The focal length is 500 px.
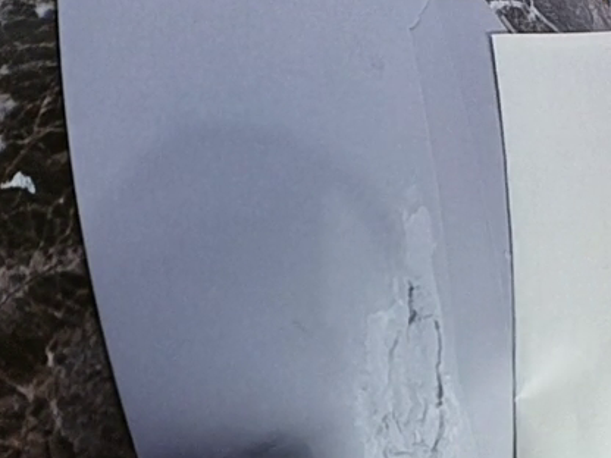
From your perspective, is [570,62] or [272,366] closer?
[272,366]

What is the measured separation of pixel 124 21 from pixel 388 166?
0.229 feet

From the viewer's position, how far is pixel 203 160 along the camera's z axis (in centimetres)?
9.6

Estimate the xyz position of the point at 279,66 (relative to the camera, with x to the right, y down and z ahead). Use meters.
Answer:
(-0.006, -0.036, 0.108)

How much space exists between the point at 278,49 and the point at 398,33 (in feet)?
0.138

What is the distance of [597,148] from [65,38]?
5.89 inches

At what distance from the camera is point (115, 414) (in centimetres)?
8.0

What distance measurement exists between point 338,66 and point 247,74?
2.5 cm

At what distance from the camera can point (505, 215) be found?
147 mm

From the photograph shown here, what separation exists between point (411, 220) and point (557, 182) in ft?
0.189

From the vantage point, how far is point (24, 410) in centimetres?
7.2

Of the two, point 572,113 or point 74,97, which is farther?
point 572,113

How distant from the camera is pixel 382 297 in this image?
0.115 metres

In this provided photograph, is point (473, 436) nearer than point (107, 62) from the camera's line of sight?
No

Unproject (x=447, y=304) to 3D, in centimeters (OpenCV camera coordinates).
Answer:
(3.7, 2.0, 12.7)

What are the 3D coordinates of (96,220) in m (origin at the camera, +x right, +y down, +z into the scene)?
(-0.037, -0.002, 0.083)

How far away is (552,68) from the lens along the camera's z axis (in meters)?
0.148

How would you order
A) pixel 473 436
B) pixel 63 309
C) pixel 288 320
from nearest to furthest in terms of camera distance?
pixel 63 309
pixel 288 320
pixel 473 436

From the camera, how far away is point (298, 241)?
4.14 inches

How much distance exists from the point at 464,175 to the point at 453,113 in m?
0.018

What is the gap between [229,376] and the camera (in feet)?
0.304

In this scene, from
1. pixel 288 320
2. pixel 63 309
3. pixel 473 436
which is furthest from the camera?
pixel 473 436

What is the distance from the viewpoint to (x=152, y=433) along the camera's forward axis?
8.3 cm
